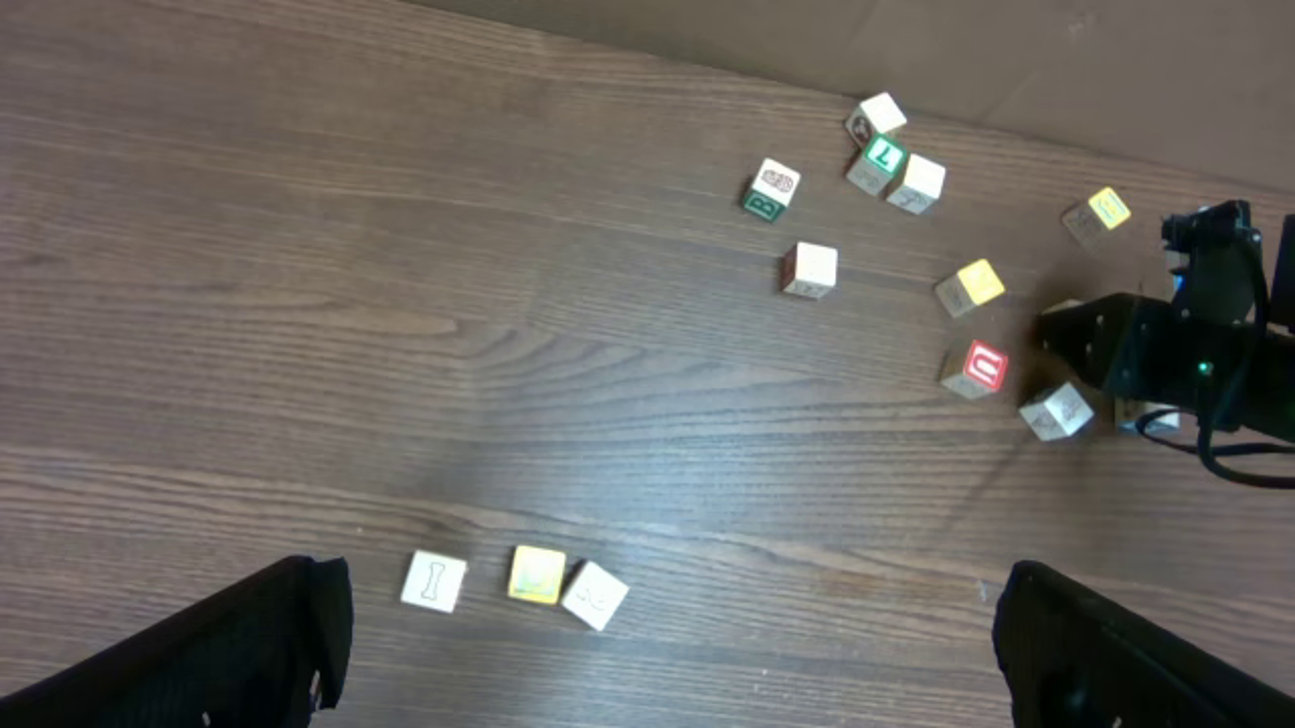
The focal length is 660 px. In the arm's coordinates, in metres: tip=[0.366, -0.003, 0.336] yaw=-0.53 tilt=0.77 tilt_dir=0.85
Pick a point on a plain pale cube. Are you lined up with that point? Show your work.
Plain pale cube: pixel (595, 593)
Spot straight below the gripper: (547, 570)
Gap right in the image ~ 0.030 m
Gap up in the image ~ -0.013 m
Image right, in the arm's axes = (cos(yaw), sin(yaw)) = (cos(-0.53), sin(-0.53)) = (0.863, -0.506)
Image up, in the arm's axes = (-sin(yaw), cos(yaw)) = (0.506, 0.863)
Move = gap right * image right + gap up * image up = 0.030 * (0.863, -0.506) + (-0.013) * (0.506, 0.863) = (0.019, -0.026) m
Goal = tip + move = (0.366, -0.003) + (0.019, -0.026) = (0.385, -0.029) m
Distance to move = sqrt(0.019**2 + (-0.026)**2) = 0.032 m
Lined up (within 0.02 m)? 0.032 >= 0.02, so no
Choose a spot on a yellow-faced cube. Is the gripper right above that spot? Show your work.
Yellow-faced cube: pixel (537, 563)
Spot straight below the gripper: (547, 570)
Gap right in the image ~ -0.007 m
Gap up in the image ~ 0.004 m
Image right, in the arm's axes = (cos(yaw), sin(yaw)) = (cos(-0.53), sin(-0.53)) = (0.863, -0.506)
Image up, in the arm's axes = (-sin(yaw), cos(yaw)) = (0.506, 0.863)
Move = gap right * image right + gap up * image up = -0.007 * (0.863, -0.506) + 0.004 * (0.506, 0.863) = (-0.004, 0.007) m
Goal = tip + move = (0.366, -0.003) + (-0.004, 0.007) = (0.362, 0.004) m
Distance to move = sqrt((-0.004)**2 + 0.007**2) = 0.008 m
Lined up (within 0.02 m)? 0.008 < 0.02, so yes
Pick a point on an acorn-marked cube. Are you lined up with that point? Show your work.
Acorn-marked cube: pixel (765, 201)
Spot straight below the gripper: (547, 570)
Gap right in the image ~ 0.146 m
Gap up in the image ~ 0.265 m
Image right, in the arm's axes = (cos(yaw), sin(yaw)) = (cos(-0.53), sin(-0.53)) = (0.863, -0.506)
Image up, in the arm's axes = (-sin(yaw), cos(yaw)) = (0.506, 0.863)
Move = gap right * image right + gap up * image up = 0.146 * (0.863, -0.506) + 0.265 * (0.506, 0.863) = (0.260, 0.155) m
Goal = tip + move = (0.366, -0.003) + (0.260, 0.155) = (0.626, 0.152) m
Distance to move = sqrt(0.260**2 + 0.155**2) = 0.303 m
Lined up (within 0.02 m)? 0.303 >= 0.02, so no
